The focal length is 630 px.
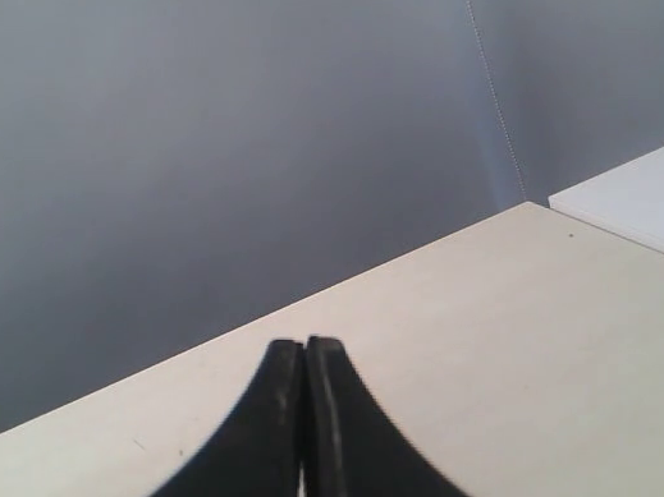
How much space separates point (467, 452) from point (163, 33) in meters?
0.627

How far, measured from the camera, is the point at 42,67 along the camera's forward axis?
0.773 m

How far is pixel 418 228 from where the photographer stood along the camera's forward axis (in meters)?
0.955

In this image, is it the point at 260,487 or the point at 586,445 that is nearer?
the point at 260,487

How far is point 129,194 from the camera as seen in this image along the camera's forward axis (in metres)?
0.852

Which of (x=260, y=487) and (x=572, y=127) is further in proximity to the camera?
(x=572, y=127)

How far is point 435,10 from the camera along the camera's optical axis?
2.766 feet

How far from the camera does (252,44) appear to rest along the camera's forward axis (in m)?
0.816

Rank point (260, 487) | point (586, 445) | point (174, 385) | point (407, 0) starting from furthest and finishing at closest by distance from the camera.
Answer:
point (407, 0) → point (174, 385) → point (586, 445) → point (260, 487)

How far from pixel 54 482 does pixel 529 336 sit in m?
0.415

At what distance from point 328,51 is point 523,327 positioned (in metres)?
0.484

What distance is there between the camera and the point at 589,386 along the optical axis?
43.7 cm

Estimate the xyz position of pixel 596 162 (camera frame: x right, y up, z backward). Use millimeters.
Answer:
(392, 128, -952)

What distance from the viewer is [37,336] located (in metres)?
0.893

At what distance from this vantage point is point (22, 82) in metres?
0.774

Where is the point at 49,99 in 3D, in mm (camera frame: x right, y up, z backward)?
(-360, 191, -788)

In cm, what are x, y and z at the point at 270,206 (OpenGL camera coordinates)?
(-8.8, 6.1, -90.2)

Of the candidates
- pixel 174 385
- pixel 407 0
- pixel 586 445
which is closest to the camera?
pixel 586 445

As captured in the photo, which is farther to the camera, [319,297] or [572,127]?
[572,127]

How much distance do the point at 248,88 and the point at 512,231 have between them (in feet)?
1.295

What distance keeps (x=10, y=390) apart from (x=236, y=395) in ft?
1.687

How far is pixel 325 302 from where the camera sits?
0.674m

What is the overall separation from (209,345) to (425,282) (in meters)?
0.237
